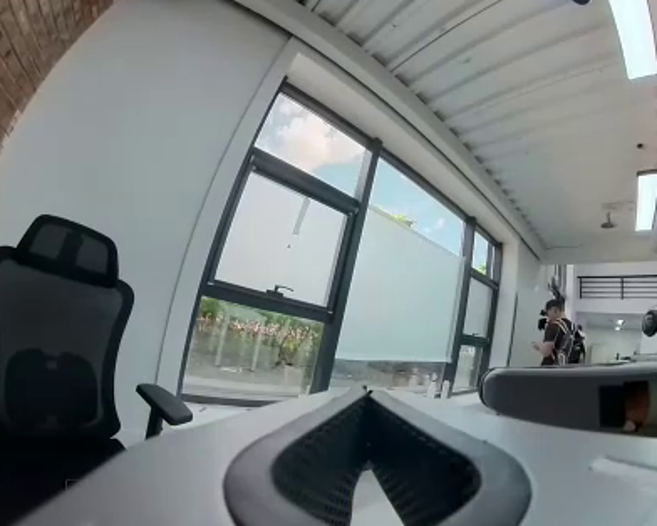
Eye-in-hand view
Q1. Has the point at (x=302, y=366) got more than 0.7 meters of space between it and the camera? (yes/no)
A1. yes

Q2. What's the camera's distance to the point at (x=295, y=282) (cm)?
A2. approx. 165.2 centimeters

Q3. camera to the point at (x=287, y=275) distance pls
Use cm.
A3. approx. 162.7 centimeters

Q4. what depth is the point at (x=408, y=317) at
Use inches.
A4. approx. 85.2 inches

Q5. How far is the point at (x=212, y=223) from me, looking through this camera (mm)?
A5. approx. 1135 millimeters

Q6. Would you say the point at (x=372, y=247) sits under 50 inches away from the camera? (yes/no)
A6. no

